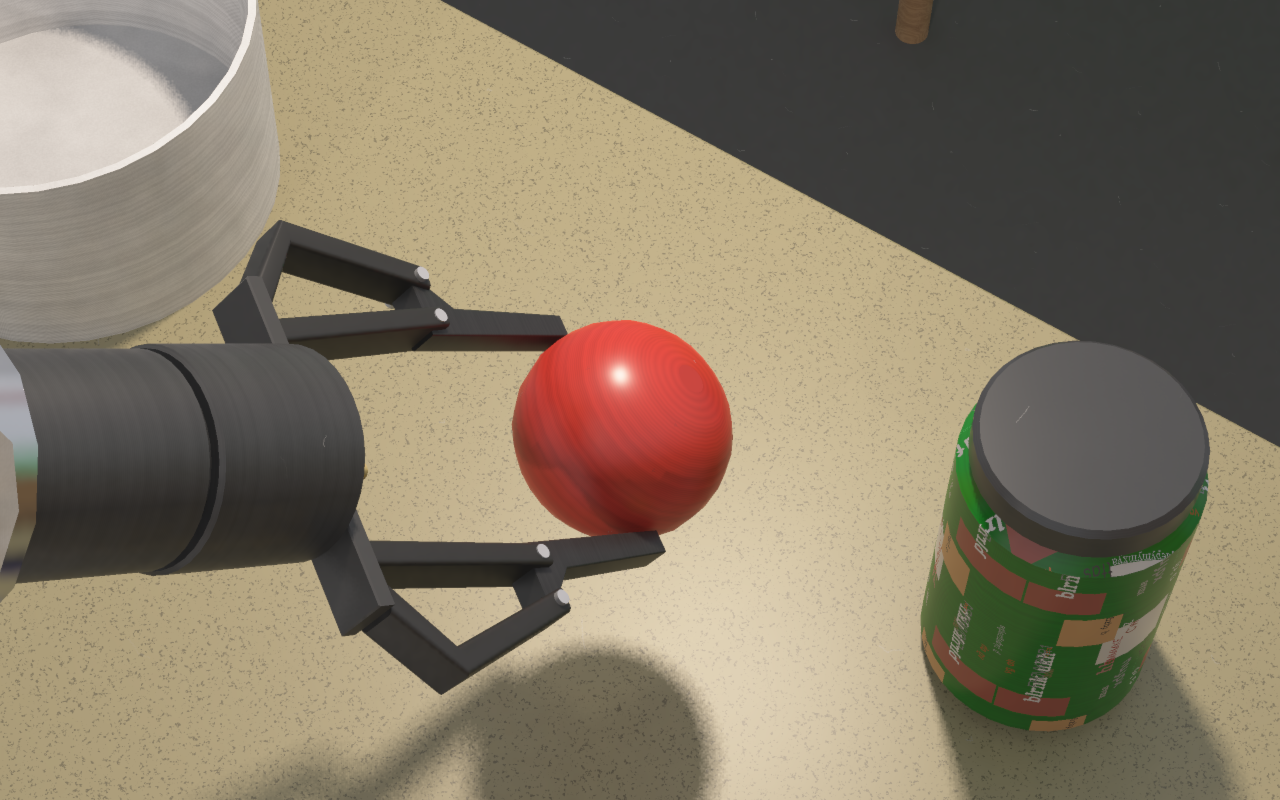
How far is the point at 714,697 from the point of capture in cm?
83.2

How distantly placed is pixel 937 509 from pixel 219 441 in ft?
1.16

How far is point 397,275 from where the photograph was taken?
2.343 feet

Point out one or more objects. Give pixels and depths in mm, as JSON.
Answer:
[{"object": "jar", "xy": [1063, 533], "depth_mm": 717}]

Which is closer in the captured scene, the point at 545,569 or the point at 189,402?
the point at 189,402

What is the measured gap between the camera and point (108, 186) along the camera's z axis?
33.30 inches

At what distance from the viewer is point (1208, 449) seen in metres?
0.73

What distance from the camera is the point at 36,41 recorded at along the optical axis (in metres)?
1.00

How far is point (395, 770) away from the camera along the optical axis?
0.82m

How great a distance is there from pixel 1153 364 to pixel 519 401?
20.1 cm

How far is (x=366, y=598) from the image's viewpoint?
25.00 inches

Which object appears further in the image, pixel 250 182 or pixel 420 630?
pixel 250 182

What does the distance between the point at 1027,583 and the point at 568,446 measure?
5.94 inches

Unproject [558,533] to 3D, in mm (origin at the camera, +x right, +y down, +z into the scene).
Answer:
(-30, 49, 869)

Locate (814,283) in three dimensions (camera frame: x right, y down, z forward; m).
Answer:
(0.069, -0.046, 0.933)

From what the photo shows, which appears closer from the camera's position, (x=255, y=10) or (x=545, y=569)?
(x=545, y=569)

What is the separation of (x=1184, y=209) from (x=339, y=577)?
138.5cm

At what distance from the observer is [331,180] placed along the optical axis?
3.150 feet
